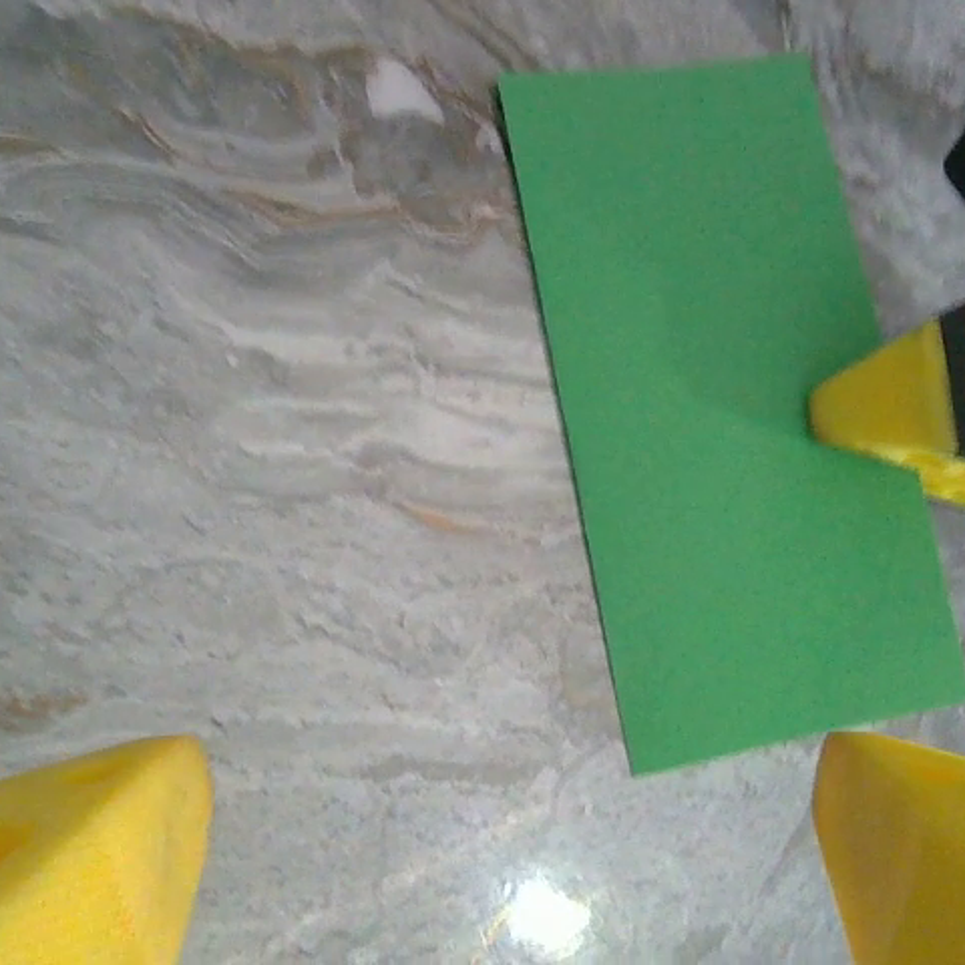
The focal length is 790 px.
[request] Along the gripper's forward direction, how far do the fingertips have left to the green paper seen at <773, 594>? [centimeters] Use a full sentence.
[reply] Looking down the gripper's axis, the fingertips are behind the green paper seen at <773, 594> by 11.8 cm.
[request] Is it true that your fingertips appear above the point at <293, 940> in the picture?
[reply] Yes.
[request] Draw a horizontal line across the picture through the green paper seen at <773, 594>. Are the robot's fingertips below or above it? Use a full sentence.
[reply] The robot's fingertips appear below the green paper seen at <773, 594> in the picture.
